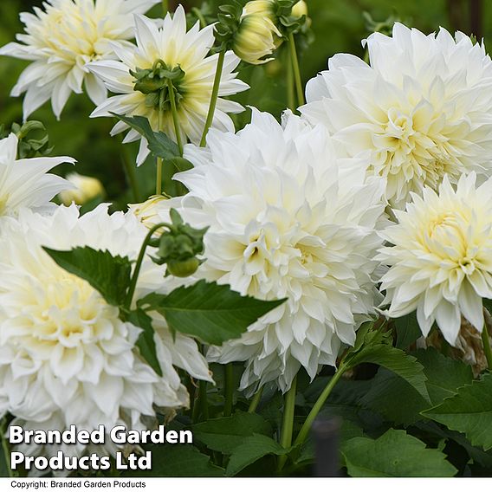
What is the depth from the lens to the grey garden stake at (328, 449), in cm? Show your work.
Edge pixels: (326, 416), (326, 476)
Real size across the view ~ 3.7 cm
Size in the image = 476 - 416 = 60 px
Focal length ~ 2100 px
Distance = focal length * real size / size in the image = 2100 * 3.7 / 60 = 129.5 cm
